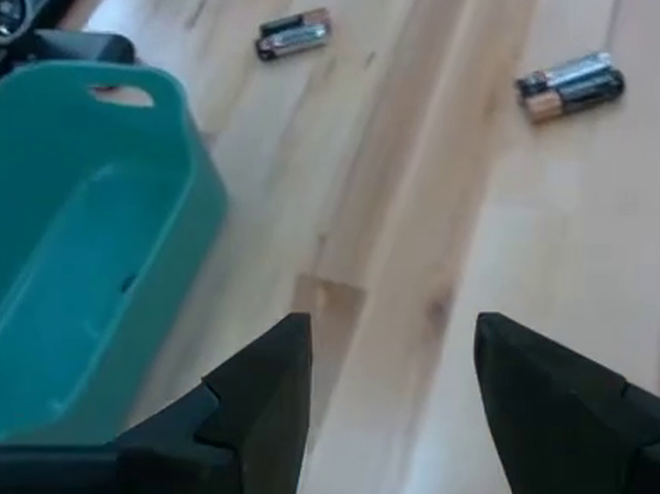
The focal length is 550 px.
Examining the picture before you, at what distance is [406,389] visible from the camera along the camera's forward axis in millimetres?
248

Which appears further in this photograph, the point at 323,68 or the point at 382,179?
the point at 323,68

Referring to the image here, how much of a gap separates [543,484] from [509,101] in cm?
27.0

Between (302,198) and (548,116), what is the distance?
0.140 metres

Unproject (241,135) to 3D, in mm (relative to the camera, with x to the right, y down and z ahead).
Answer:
(-56, -71, 354)

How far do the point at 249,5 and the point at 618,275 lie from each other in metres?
0.324

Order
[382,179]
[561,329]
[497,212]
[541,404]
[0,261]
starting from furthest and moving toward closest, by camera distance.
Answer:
[0,261] → [382,179] → [497,212] → [561,329] → [541,404]

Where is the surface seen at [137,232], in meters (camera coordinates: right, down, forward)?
(-0.116, -0.009, 0.335)

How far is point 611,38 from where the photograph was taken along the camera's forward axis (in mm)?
309

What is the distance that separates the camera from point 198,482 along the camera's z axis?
1.80 inches

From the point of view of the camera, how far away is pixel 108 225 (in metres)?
0.345

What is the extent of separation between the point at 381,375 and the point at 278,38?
0.787 feet

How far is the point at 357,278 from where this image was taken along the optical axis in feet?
0.924

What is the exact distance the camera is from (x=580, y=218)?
0.262 m

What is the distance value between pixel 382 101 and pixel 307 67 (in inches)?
2.60

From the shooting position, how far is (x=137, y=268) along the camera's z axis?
32.2 centimetres

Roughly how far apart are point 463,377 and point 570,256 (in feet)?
0.250

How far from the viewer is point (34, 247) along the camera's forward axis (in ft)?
1.155

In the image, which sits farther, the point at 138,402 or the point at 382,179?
the point at 382,179

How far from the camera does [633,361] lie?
0.226 meters

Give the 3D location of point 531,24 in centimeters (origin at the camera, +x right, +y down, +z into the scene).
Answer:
(12.2, -13.4, 33.1)

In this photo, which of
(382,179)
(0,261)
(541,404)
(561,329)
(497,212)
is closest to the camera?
(541,404)

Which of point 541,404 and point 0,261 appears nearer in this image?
point 541,404
